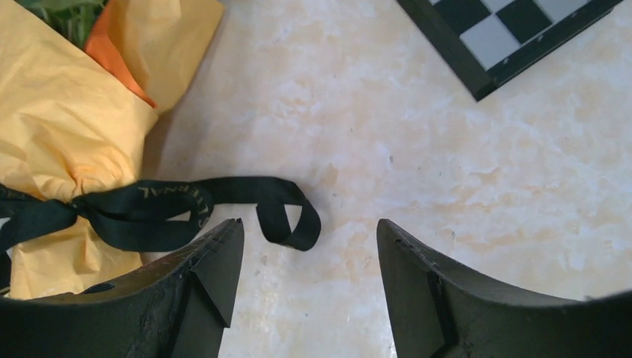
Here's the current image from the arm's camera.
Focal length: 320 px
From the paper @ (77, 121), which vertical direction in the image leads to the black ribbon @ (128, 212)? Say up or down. down
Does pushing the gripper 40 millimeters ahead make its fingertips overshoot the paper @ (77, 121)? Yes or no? no
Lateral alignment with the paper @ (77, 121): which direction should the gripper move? left
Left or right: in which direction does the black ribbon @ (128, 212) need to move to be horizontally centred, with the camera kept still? right
